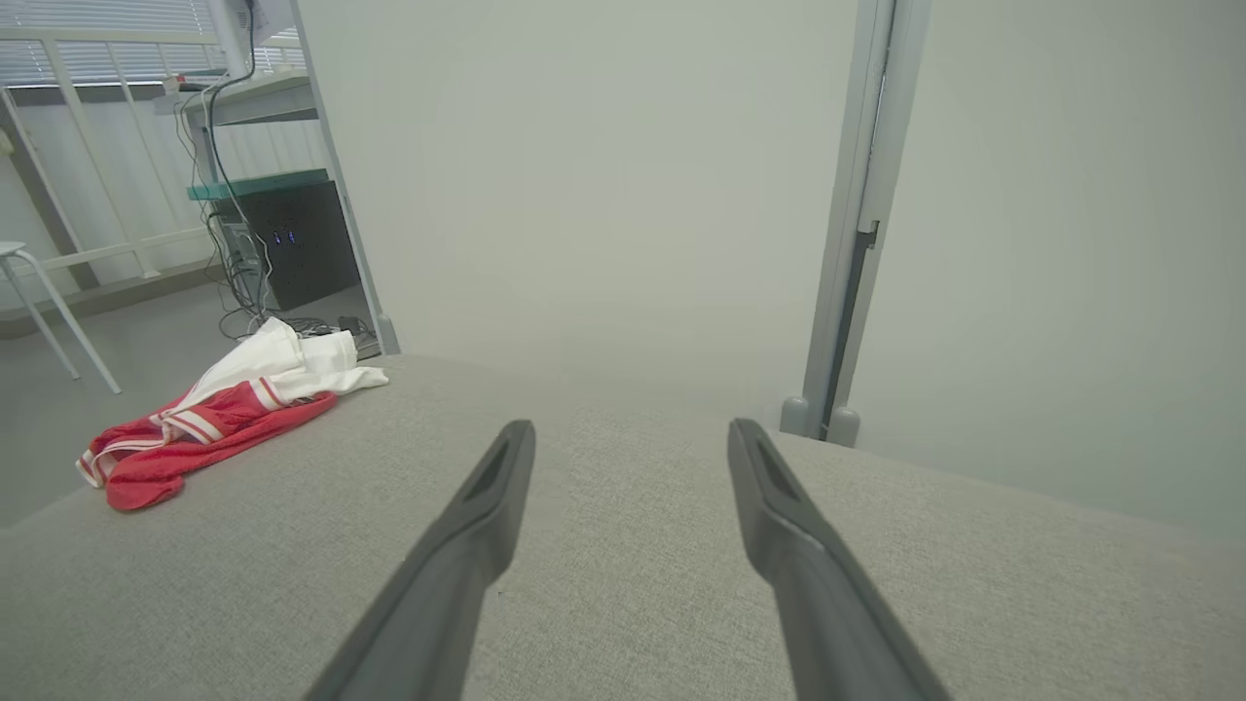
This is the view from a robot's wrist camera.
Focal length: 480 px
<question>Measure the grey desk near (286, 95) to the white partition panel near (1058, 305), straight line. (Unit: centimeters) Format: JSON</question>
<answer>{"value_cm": 165.5}</answer>
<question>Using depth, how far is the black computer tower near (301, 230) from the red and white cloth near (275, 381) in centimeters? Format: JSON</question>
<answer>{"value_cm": 204.5}</answer>
